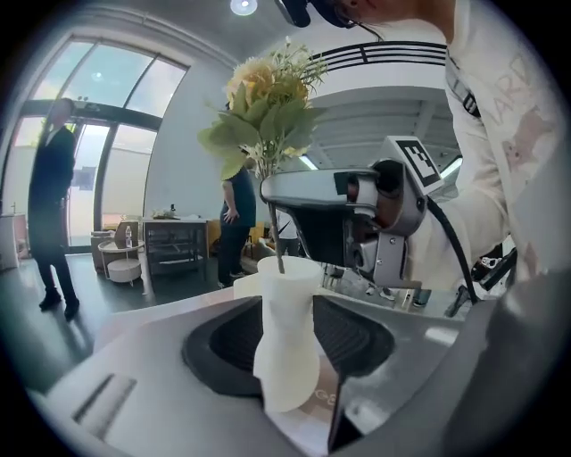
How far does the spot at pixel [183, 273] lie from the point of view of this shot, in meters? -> 1.555
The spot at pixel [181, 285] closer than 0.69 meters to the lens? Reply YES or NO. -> NO
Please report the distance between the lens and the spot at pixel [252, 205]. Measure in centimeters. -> 146.7
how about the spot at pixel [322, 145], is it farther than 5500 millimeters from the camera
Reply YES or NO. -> NO
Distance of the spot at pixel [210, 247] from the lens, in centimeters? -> 247.4
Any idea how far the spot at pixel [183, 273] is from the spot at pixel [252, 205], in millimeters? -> 1375
